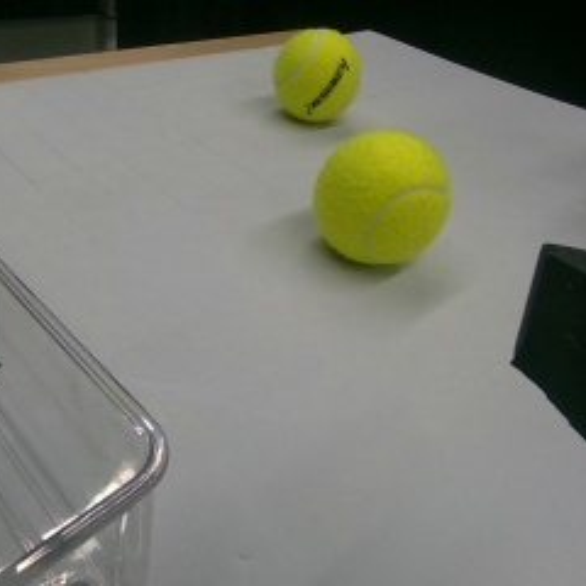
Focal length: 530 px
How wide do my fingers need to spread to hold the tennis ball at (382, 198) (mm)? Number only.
63
